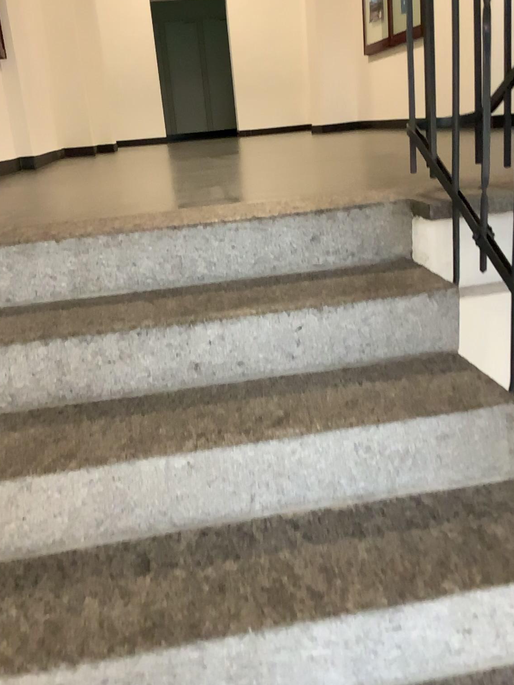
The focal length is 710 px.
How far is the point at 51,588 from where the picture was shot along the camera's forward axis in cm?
120

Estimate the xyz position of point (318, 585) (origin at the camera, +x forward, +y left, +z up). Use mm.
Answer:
(1149, -99, -388)

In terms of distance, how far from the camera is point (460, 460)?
1403 mm

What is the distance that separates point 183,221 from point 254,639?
1.08 m

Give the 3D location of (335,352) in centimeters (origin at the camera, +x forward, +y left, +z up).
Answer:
(161, -18, -2)

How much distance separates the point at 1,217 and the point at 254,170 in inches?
47.7

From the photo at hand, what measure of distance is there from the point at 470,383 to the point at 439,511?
0.27 m

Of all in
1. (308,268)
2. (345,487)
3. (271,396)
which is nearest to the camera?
(345,487)

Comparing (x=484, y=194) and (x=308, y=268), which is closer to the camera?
(x=484, y=194)

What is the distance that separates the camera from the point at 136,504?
1325 mm

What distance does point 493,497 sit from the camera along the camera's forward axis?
1379 mm

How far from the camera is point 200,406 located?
4.90 feet

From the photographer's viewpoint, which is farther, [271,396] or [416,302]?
[416,302]

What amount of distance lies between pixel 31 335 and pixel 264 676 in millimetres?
842

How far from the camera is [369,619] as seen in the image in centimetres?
111

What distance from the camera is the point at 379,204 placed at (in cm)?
190

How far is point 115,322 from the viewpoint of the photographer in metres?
1.58

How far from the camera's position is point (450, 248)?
72.2 inches

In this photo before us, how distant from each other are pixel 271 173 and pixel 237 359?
5.54 feet

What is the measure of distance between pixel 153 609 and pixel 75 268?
3.07 ft

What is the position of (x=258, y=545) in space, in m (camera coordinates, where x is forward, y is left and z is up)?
(1.29, 0.00, -0.36)

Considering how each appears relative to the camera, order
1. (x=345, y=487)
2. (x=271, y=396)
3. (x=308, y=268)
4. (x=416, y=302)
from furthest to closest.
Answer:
(x=308, y=268)
(x=416, y=302)
(x=271, y=396)
(x=345, y=487)
